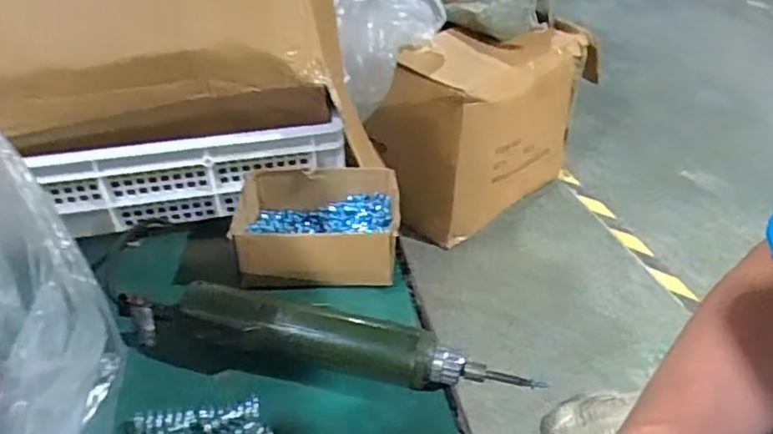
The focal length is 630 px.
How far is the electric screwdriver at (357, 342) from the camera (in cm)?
45.5
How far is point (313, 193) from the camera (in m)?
0.512
